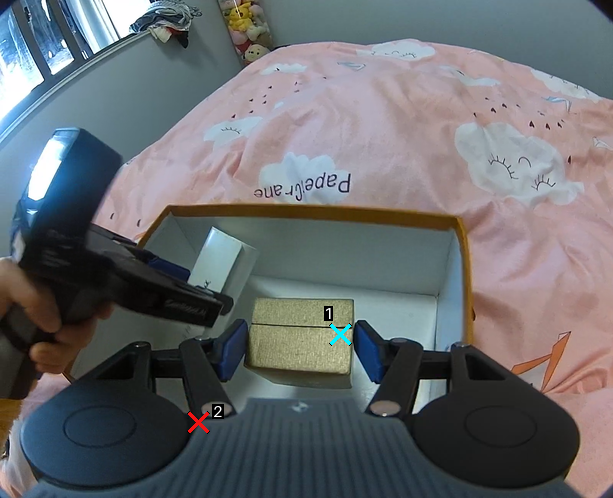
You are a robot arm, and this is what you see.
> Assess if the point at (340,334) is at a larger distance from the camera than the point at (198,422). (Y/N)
Y
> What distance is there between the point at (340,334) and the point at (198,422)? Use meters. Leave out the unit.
0.081
